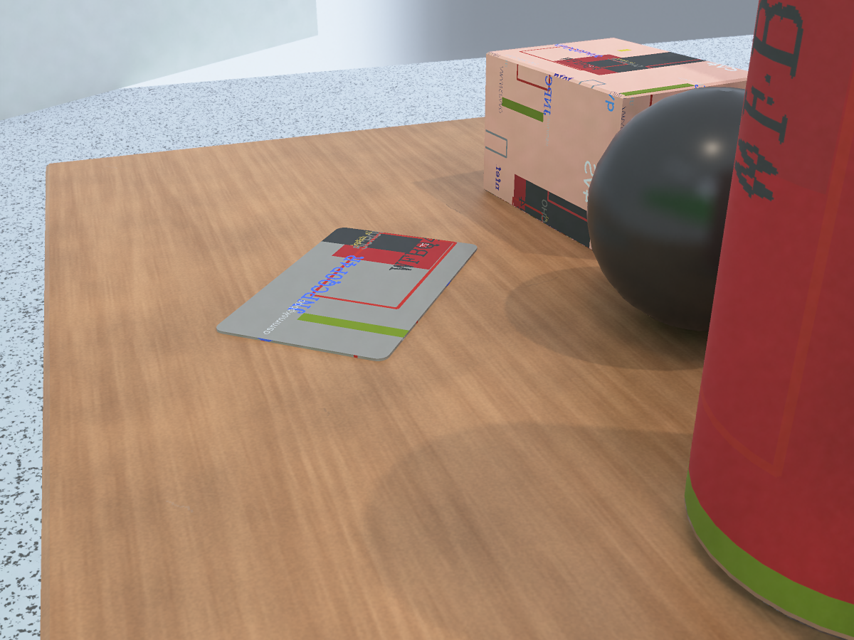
Operator: What's the range from the camera to point 808,289 (cm)? Round it.
Robot: around 13 cm
Operator: Who's closer to the camera, the card at 351,294 or point 647,153?
Robot: point 647,153
Operator: Quick one: depth of point 738,528 (cm)? Round it.
Robot: around 16 cm
Operator: depth from camera for point 830,367
Use cm. Round it.
Robot: around 14 cm
Operator: So how much further back is point 297,271 than point 120,543, then (cm)? Round it.
Robot: around 12 cm
Operator: Quick one: depth of point 223,250 (cm)? Round it.
Robot: around 31 cm
